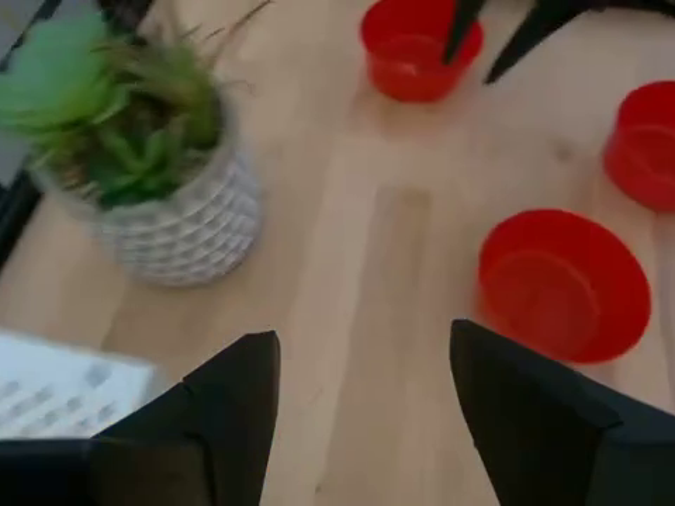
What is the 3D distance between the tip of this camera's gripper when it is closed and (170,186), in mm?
196

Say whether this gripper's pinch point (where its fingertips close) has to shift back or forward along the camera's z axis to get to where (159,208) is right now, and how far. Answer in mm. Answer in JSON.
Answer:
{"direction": "forward", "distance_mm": 152}

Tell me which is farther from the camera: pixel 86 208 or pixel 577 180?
pixel 577 180

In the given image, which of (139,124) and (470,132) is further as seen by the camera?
(470,132)

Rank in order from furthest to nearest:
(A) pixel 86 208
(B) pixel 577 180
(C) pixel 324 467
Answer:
(B) pixel 577 180, (C) pixel 324 467, (A) pixel 86 208

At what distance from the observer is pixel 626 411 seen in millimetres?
63

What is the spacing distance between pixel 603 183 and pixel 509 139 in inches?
3.55

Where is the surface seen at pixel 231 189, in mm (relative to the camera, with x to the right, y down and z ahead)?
(-70, -42, 296)

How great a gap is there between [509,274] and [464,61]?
0.697ft

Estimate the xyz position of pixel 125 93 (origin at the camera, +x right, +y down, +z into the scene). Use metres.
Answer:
(-0.120, -0.091, 0.253)

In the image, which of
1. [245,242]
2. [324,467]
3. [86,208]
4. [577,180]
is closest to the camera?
[86,208]

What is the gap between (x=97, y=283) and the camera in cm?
36.6

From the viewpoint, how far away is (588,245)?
35.9 cm

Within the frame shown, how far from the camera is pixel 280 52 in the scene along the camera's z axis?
486 mm

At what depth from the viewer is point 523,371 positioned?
0.077 metres

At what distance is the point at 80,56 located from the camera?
25.2cm

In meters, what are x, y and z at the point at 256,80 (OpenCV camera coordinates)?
(-0.084, -0.178, 0.468)

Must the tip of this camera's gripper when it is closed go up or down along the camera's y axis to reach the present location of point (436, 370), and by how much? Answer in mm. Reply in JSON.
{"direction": "down", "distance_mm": 67}

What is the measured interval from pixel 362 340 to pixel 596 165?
0.273 m

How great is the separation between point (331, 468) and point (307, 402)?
0.047 m

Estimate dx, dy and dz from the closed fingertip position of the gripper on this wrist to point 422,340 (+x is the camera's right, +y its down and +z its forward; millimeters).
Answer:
(59, 47, 239)

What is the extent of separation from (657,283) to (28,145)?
460 mm

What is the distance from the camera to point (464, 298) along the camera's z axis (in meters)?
0.364

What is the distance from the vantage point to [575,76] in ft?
1.544

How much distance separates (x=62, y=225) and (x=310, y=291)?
0.229 metres

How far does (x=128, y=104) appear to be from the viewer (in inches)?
10.14

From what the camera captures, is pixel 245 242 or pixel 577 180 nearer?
pixel 245 242
